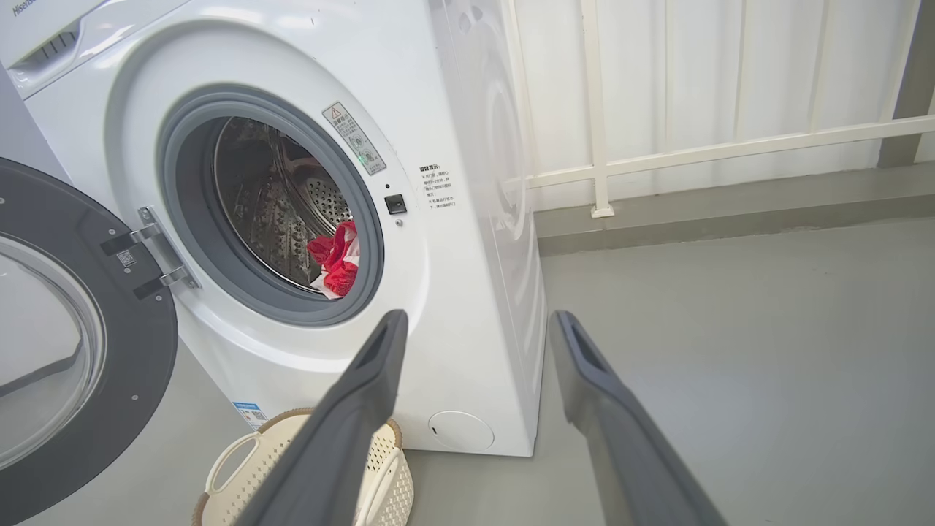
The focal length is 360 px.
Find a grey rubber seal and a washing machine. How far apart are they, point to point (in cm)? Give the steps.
Grey rubber seal: pixel (294, 305), depth ≈ 55.5 cm
Washing machine: pixel (283, 166), depth ≈ 72.2 cm
Difference across the image ≈ 28.2 cm
Depth difference = 72.2 − 55.5 = 16.7 cm
Total distance = √(difference across the image² + depth difference²) = √(28.2² + 16.7²) = 32.8 cm
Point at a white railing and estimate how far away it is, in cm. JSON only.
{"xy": [764, 147], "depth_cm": 97.4}
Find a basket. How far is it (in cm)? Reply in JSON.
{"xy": [384, 499], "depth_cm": 45.0}
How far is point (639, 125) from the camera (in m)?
1.030
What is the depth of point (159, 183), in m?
0.462
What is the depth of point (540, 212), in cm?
123.9
